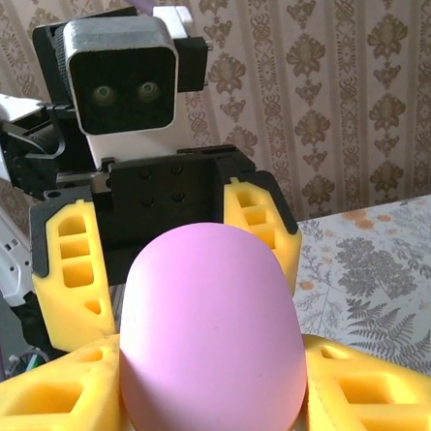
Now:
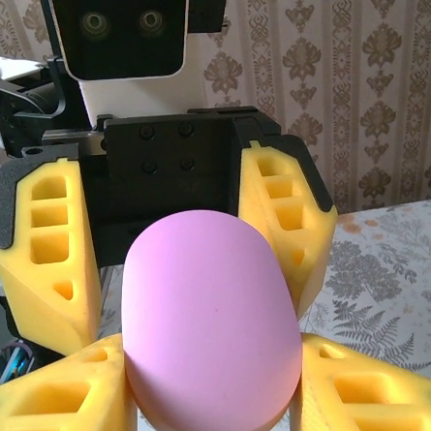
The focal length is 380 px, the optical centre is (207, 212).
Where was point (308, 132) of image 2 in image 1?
[316, 128]
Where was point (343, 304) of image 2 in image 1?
[356, 302]
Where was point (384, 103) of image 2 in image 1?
[392, 95]
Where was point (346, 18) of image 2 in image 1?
[349, 11]
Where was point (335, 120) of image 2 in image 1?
[343, 115]
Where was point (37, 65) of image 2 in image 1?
moved
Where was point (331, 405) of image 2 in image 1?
on the gripper
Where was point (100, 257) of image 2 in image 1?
moved
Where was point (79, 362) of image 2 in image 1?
on the gripper
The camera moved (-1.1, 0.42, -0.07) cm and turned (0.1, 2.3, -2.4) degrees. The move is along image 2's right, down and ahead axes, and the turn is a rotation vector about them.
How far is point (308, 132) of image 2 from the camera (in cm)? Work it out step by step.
Match in image 1: (316, 128)
Lens distortion: small
With the camera's turn undone = (316, 128) rotated by (-0.1, -2.3, 2.4) degrees = (303, 134)
Shift in x = 303 - 308 = -5 px, too small to triangulate
Estimated depth: about 74.1 cm
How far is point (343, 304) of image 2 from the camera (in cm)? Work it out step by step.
Match in image 1: (356, 302)
Lens distortion: small
With the camera's turn undone = (356, 302) rotated by (-0.1, -2.3, 2.4) degrees = (335, 307)
Shift in x = 335 - 343 = -8 px, too small to triangulate
Estimated depth: about 54.7 cm
